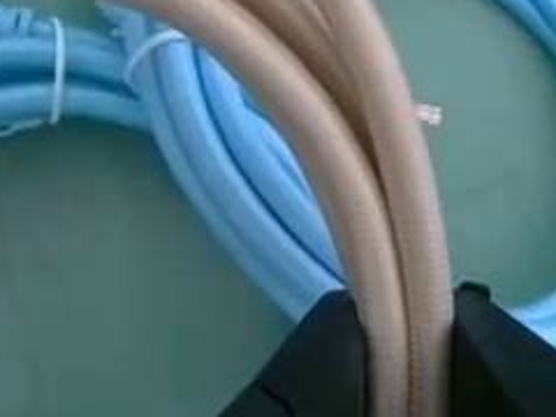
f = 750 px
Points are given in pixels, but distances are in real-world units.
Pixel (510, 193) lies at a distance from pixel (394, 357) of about 4.3 inches.
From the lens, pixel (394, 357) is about 3.6 inches away.
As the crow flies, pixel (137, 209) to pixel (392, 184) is 3.5 inches.
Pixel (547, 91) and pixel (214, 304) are 4.0 inches apart.
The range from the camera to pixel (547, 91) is 7.6 inches.
